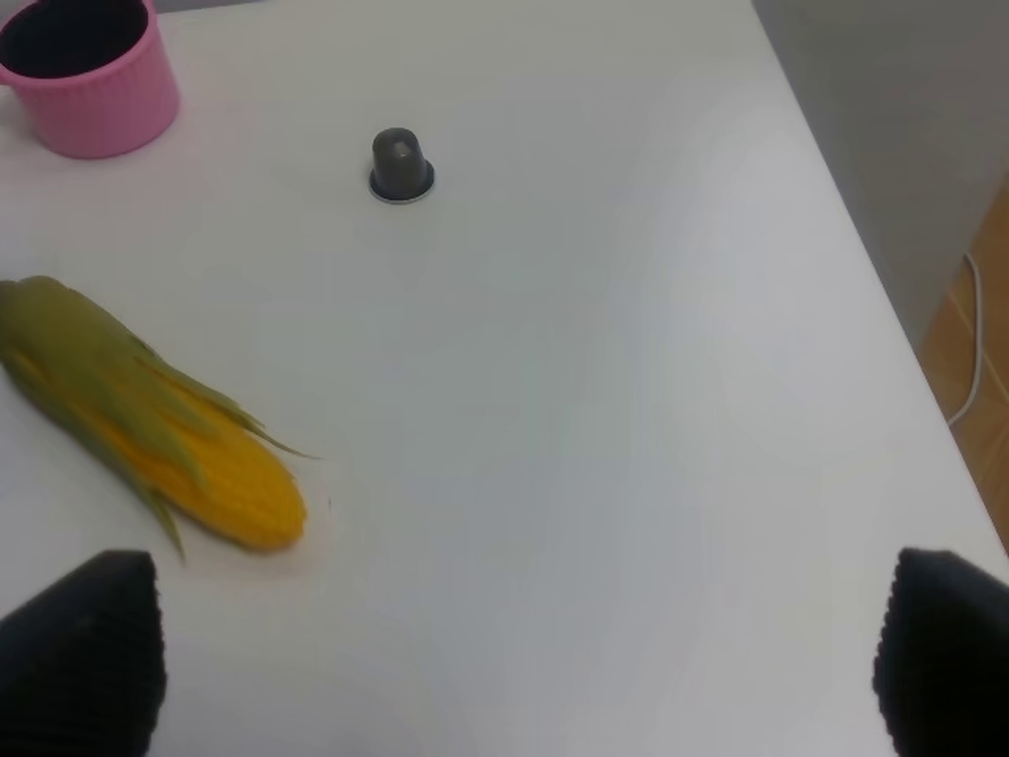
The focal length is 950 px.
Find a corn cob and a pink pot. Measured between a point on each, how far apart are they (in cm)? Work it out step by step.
Corn cob: pixel (160, 426), depth ≈ 40.6 cm
Pink pot: pixel (106, 111), depth ≈ 51.9 cm
Difference in the image plane ≈ 17.9 cm
Depth difference = 51.9 − 40.6 = 11.3 cm
Distance = √(difference in the image plane² + depth difference²) = √(17.9² + 11.3²) = 21.2 cm
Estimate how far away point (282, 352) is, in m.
0.46
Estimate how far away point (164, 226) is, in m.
0.52
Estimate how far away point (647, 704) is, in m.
0.36
